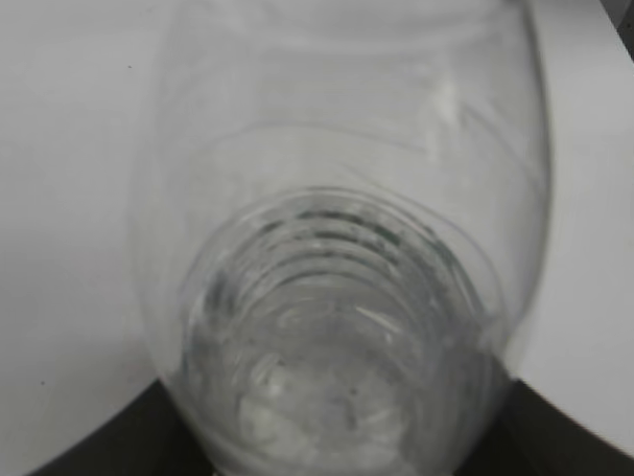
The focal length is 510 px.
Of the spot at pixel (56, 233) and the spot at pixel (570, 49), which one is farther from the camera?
spot at pixel (570, 49)
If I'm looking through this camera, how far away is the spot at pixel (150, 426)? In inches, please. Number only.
3.2
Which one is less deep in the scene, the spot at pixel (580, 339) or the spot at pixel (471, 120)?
spot at pixel (580, 339)
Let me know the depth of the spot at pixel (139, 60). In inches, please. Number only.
10.6
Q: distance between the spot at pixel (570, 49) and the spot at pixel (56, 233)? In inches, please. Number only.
10.2
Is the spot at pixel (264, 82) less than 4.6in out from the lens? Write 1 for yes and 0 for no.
0
